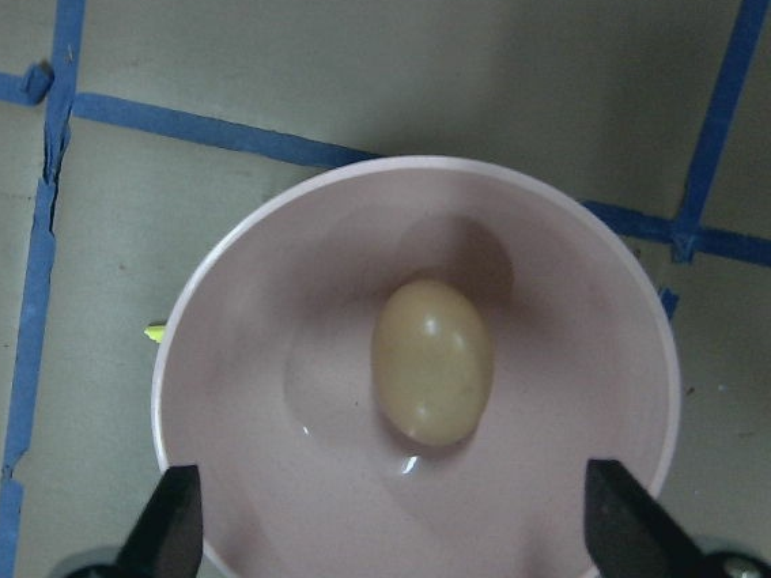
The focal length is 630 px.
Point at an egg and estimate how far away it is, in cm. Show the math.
Pixel: (431, 339)
Edge pixels: (432, 280), (432, 445)
Size in pixels = 445 − 280 = 165 px
Physical size ≈ 5.7 cm
Distance from the camera = focal length × physical size ÷ size in pixels = 630 × 5.7 ÷ 165 = 21.8 cm
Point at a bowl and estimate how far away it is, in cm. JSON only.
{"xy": [316, 490], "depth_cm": 23.4}
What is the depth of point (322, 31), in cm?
22.5
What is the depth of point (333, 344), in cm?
24.2
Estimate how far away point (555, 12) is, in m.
0.223
